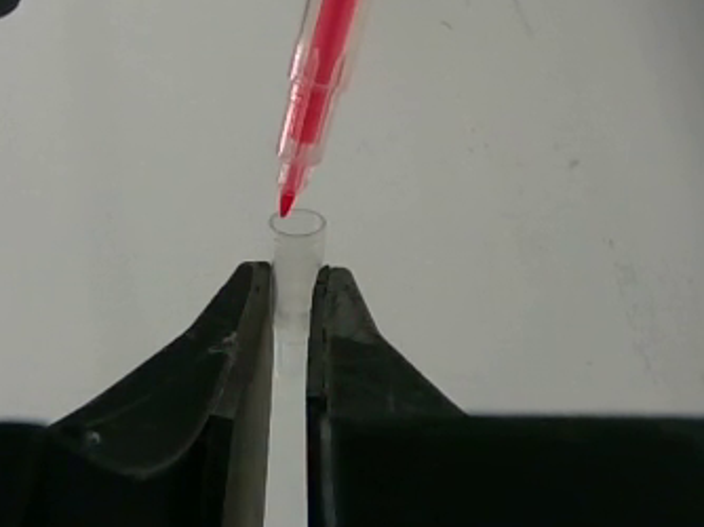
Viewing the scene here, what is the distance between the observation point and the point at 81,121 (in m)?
0.80

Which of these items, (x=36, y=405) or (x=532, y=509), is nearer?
(x=532, y=509)

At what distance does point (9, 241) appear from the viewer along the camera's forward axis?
783mm

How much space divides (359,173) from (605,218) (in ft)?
0.72

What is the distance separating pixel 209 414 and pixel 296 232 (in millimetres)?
61

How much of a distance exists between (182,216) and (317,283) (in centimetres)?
64.6

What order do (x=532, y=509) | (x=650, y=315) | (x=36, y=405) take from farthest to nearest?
(x=36, y=405) → (x=650, y=315) → (x=532, y=509)

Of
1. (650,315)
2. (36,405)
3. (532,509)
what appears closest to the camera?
(532,509)

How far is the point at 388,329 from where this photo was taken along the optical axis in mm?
726

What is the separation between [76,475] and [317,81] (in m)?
0.09

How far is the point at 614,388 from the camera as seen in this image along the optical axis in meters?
0.69

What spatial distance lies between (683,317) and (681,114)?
0.581 ft

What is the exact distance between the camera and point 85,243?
770 millimetres

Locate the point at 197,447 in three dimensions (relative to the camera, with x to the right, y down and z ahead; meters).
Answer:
(-0.014, 0.016, 0.073)

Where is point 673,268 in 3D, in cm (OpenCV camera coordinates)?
(26.7, 0.3, 69.5)

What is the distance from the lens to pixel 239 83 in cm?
78.2

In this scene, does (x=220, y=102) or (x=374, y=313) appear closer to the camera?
(x=374, y=313)

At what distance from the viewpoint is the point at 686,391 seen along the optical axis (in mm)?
674

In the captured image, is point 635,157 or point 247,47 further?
point 247,47

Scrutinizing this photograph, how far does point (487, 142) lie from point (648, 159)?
138 mm

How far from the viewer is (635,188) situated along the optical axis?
2.341 feet

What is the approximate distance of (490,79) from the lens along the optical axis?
758 mm

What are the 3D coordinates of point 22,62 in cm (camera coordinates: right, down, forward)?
(-34.1, -20.8, 82.4)
